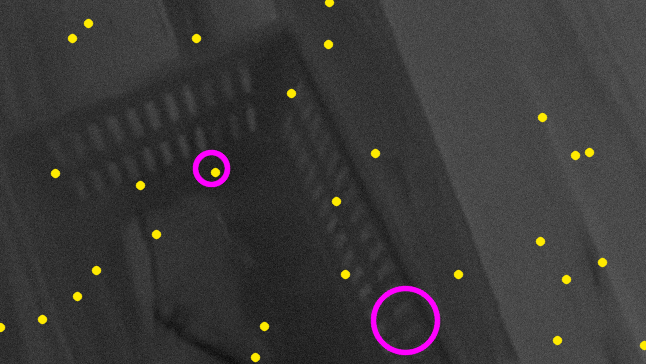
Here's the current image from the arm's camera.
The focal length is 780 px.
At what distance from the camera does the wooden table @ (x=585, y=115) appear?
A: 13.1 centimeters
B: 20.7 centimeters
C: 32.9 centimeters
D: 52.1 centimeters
C: 32.9 centimeters
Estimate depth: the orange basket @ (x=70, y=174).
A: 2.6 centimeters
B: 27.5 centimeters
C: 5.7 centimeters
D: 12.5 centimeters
B: 27.5 centimeters
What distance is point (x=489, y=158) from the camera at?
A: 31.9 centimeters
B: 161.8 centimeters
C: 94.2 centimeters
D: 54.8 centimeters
A: 31.9 centimeters
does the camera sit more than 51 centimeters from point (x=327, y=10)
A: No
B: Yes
A: No
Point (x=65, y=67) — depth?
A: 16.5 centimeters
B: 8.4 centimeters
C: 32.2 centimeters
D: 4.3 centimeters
C: 32.2 centimeters
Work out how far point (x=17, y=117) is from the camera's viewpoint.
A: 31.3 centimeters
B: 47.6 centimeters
A: 31.3 centimeters
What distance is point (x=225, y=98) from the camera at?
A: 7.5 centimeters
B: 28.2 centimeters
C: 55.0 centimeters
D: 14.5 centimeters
B: 28.2 centimeters
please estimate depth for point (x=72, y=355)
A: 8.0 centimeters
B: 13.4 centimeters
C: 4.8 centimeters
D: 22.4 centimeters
D: 22.4 centimeters
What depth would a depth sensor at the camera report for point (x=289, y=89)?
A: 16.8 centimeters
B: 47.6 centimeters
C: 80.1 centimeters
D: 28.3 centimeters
D: 28.3 centimeters
